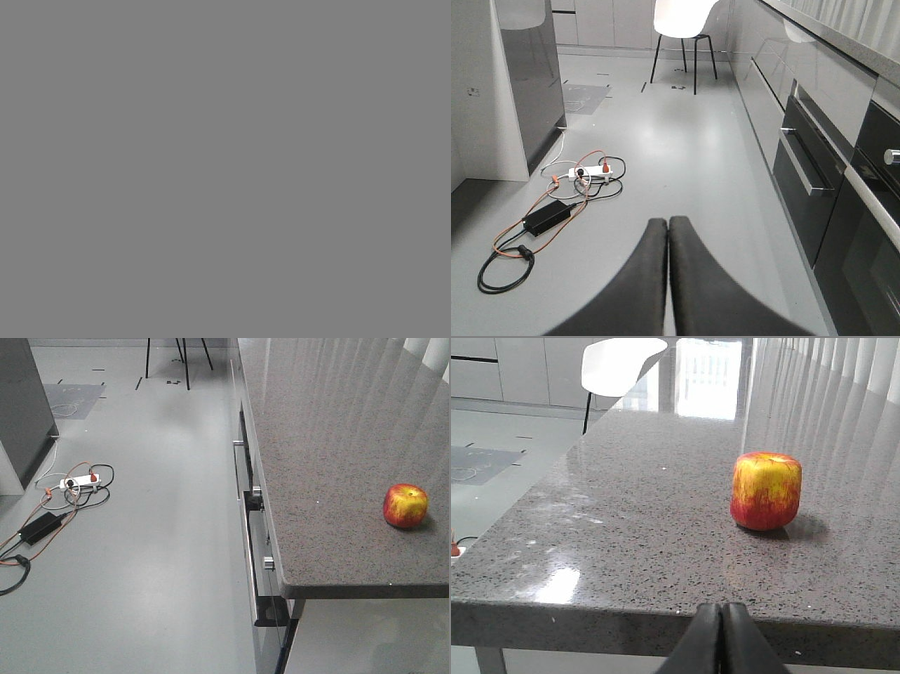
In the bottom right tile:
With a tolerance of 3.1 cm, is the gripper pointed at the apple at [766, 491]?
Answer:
nope
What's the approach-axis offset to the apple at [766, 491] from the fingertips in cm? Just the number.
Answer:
24.8
